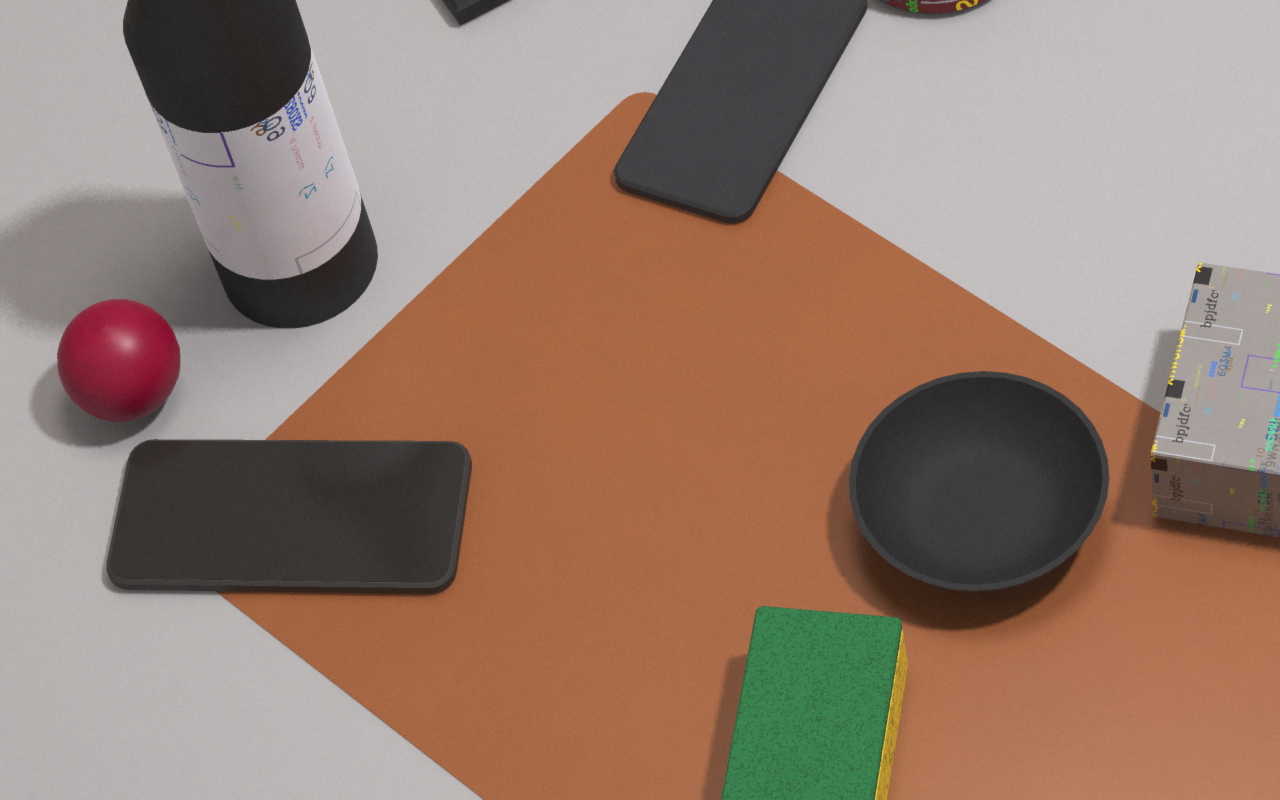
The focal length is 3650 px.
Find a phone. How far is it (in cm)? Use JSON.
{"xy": [291, 516], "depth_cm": 164.9}
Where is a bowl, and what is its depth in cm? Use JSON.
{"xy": [979, 481], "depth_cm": 161.4}
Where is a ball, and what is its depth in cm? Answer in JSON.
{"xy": [118, 360], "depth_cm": 165.9}
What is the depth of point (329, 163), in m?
1.652
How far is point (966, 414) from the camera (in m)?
1.621
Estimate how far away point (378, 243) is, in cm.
174.0
